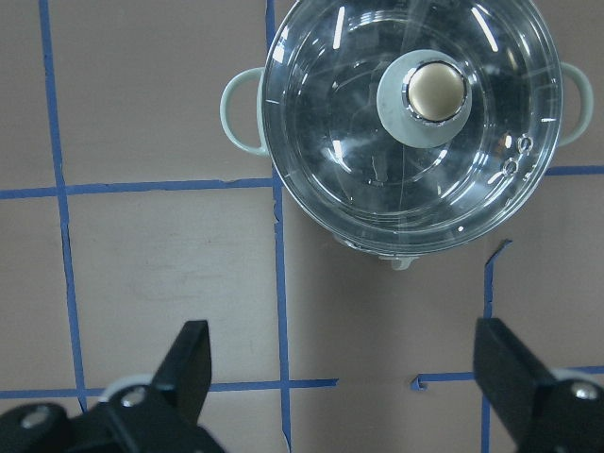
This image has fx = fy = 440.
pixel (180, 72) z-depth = 478 mm
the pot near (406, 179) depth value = 390 mm
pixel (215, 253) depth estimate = 491 mm
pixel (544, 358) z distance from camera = 503 mm
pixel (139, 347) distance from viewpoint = 496 mm
